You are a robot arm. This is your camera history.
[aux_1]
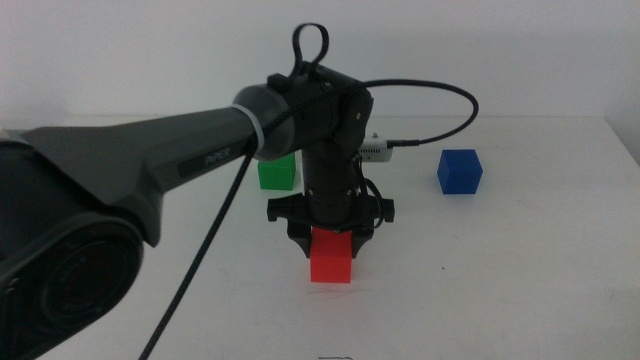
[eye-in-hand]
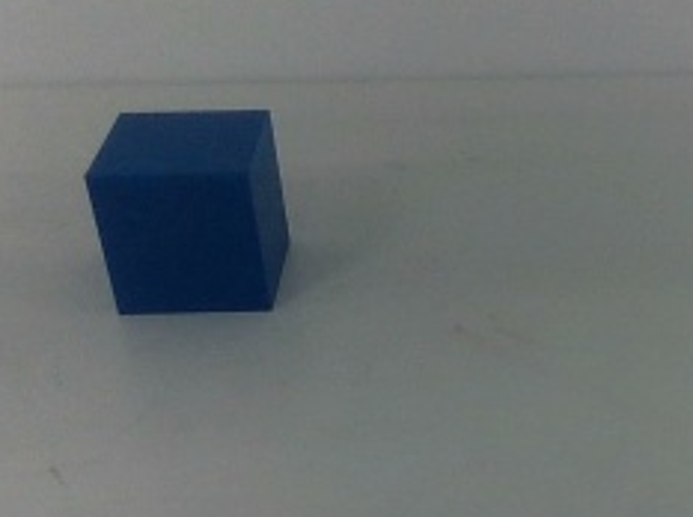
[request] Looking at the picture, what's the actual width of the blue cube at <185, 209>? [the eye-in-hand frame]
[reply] approximately 6.3 cm
